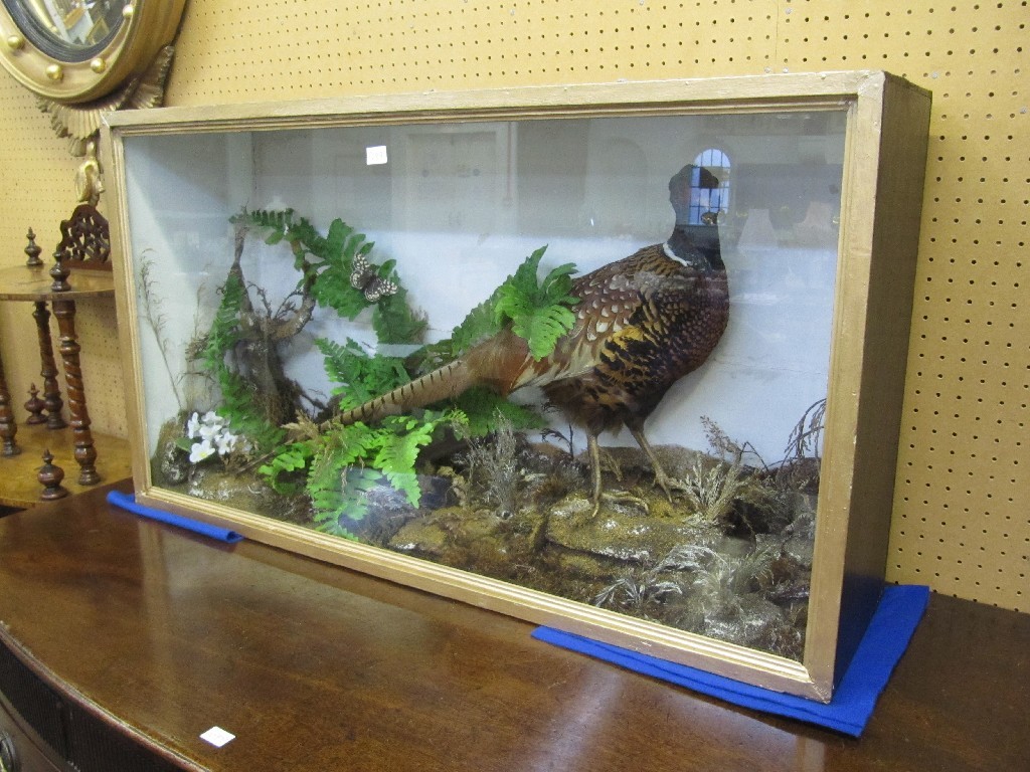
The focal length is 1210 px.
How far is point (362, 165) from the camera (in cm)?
151.2
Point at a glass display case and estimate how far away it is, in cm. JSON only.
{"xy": [543, 344], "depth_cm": 139.4}
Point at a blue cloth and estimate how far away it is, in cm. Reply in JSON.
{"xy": [802, 709], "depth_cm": 117.5}
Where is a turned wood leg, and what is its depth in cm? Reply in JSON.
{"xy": [76, 392], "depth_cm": 185.1}
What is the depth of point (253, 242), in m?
1.675
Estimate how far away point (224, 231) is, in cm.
168.0
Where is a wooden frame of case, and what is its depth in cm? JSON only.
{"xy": [851, 344], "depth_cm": 112.0}
